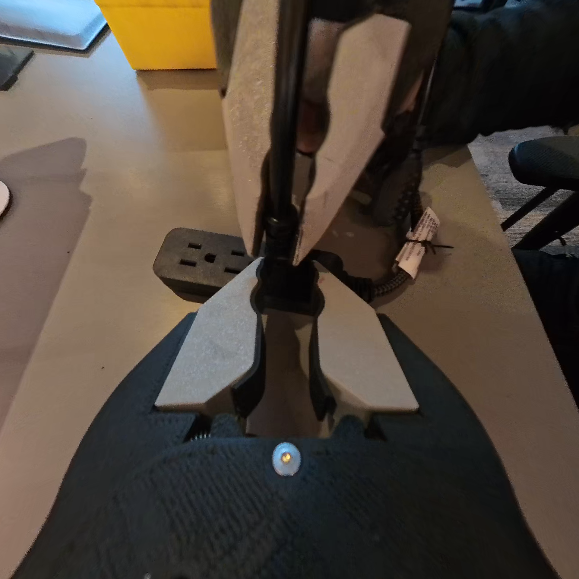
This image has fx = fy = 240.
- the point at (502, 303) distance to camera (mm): 175
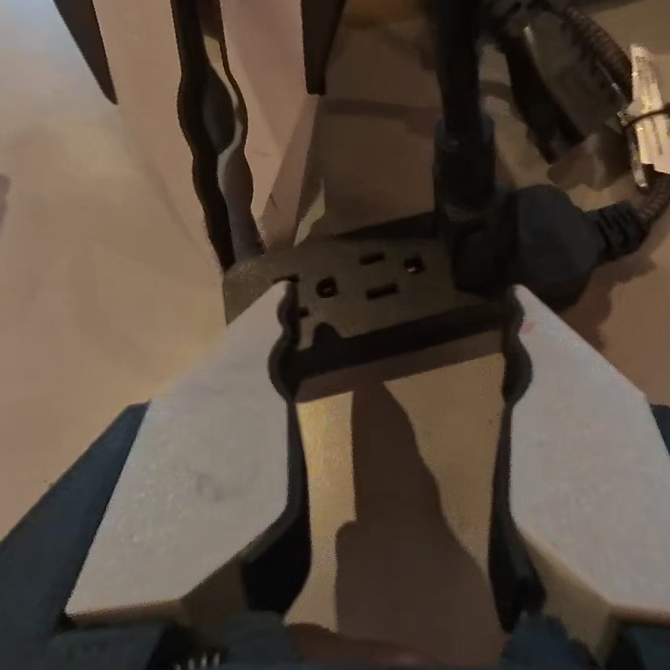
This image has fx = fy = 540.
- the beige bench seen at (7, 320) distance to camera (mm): 225
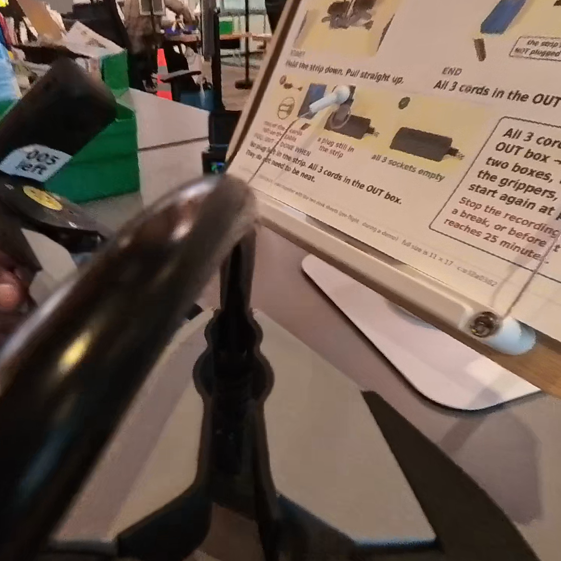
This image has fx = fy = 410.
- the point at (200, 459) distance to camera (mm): 72
